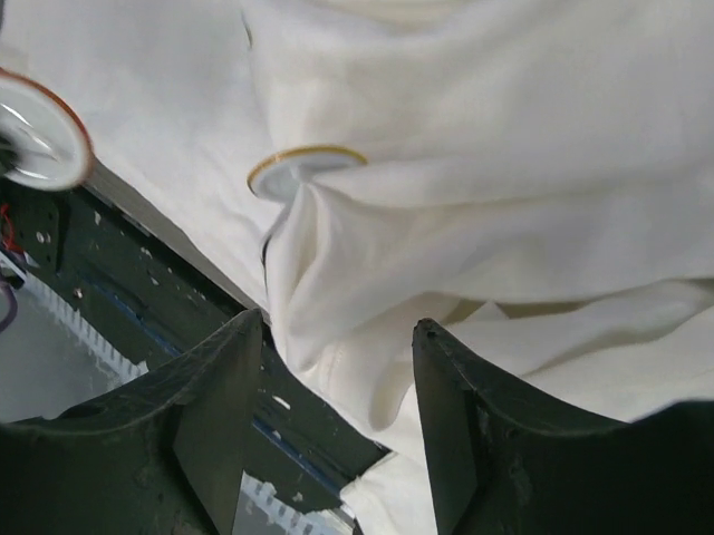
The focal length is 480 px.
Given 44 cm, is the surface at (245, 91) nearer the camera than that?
yes
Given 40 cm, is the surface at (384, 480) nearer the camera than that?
yes
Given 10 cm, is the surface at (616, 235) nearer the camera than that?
no
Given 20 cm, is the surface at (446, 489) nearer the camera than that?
yes
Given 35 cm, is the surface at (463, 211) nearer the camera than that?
yes
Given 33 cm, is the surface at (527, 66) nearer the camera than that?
yes
